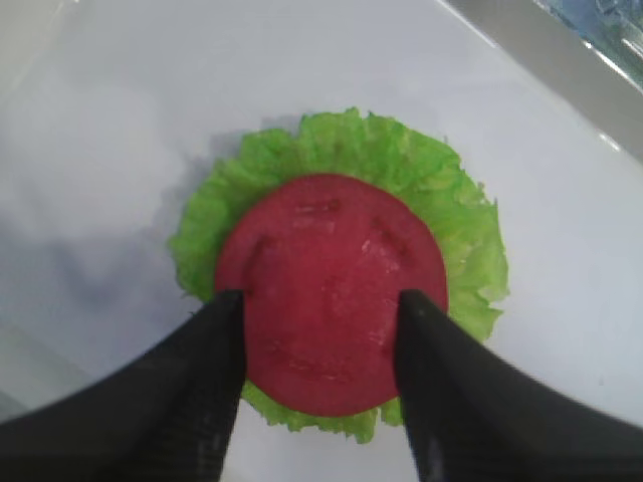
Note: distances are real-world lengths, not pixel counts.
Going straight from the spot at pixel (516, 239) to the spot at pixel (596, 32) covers 8.4 centimeters.
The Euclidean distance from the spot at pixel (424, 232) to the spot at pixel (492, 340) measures 6.8 centimeters.
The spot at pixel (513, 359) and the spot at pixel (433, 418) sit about 13.7 centimeters from each other.
